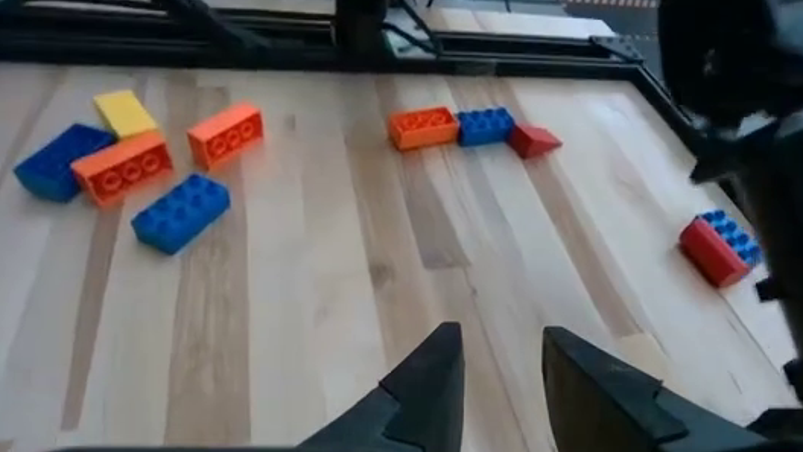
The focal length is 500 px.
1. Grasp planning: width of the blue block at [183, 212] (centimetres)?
3.7
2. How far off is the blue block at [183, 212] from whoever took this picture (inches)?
14.2
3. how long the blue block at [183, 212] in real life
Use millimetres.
69
